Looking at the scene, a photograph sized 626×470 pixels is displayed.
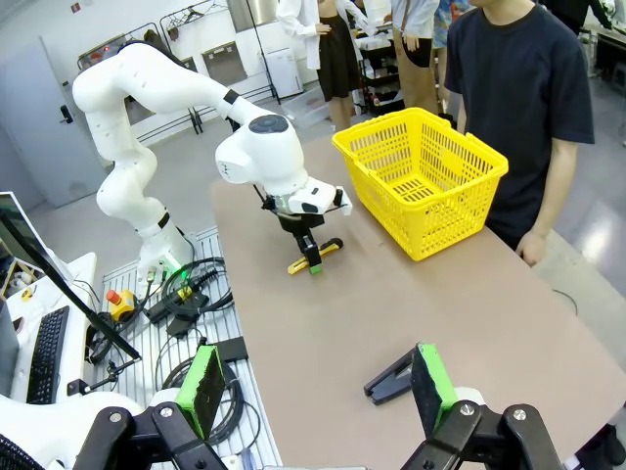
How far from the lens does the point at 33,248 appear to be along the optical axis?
1.700ft

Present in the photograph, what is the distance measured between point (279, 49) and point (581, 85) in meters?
4.137

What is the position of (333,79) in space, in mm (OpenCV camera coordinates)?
(138, -1123, 2259)

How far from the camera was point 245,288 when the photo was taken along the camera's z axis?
31.46 inches

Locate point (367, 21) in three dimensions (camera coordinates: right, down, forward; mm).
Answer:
(432, -1769, 2419)

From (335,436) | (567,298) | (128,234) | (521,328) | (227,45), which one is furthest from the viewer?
(227,45)

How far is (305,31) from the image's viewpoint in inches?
78.25

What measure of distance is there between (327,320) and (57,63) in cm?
453.1

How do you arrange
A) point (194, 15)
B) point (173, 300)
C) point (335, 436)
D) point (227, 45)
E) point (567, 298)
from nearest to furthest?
point (335, 436), point (173, 300), point (567, 298), point (194, 15), point (227, 45)

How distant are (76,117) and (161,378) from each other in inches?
143.02

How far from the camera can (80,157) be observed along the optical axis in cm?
330.3

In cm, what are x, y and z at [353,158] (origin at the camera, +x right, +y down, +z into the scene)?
(8.6, -18.2, 73.8)

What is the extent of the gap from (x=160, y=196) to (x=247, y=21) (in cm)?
242.0

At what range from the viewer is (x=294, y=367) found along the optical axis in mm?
624

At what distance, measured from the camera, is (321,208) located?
2.112ft

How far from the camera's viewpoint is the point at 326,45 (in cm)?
212.7

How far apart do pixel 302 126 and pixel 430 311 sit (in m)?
3.035

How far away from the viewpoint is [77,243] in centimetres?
287.9

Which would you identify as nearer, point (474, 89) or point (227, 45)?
point (474, 89)

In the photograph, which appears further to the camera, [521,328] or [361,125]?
[361,125]

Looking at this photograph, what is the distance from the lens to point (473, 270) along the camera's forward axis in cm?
68.2

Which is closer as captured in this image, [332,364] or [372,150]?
[332,364]

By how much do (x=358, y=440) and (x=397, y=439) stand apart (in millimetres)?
62
